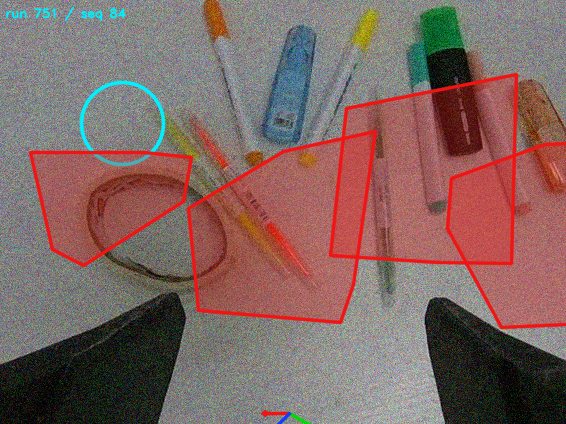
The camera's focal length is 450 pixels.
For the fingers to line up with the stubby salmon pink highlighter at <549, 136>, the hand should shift 16.7 centimetres to the right.
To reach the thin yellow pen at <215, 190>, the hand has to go left.
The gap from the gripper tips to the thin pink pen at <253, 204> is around 16.5 centimetres.
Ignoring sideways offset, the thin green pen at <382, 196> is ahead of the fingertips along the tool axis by 14.4 centimetres.
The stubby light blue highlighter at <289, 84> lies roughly 20.7 centimetres from the fingertips.
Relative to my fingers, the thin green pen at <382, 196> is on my right.
